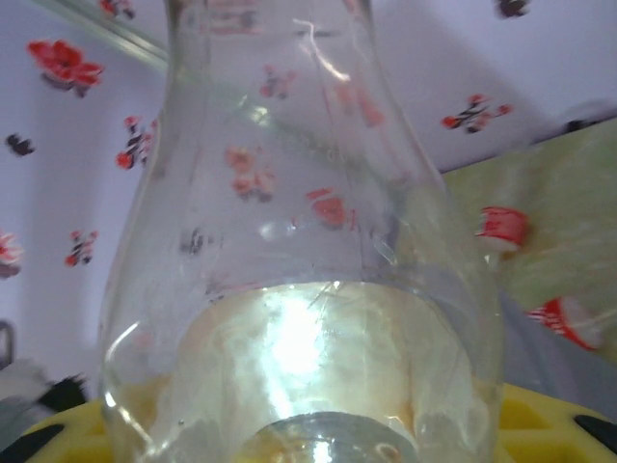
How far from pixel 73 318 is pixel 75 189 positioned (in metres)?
0.224

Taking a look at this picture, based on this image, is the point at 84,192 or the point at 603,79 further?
the point at 84,192

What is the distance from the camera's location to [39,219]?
62.7cm

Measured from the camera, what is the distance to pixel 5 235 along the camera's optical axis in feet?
1.985

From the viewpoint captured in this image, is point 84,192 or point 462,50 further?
point 84,192

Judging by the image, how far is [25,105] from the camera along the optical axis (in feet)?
2.060

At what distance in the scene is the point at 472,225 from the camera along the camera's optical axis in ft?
2.113

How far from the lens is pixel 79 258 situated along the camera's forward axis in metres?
0.649

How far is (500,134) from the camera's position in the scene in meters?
0.624

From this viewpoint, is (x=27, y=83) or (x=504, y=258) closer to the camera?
(x=504, y=258)

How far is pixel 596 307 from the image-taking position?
16.60 inches

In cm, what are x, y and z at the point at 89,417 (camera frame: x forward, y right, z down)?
(6.6, -4.0, 3.3)

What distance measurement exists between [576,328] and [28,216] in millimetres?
814

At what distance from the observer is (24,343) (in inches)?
23.80

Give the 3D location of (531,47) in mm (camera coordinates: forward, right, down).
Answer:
(458, 272, -228)

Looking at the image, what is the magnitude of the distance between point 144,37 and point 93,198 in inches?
12.34

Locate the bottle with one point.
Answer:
(308, 289)

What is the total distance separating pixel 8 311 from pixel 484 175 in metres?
0.834
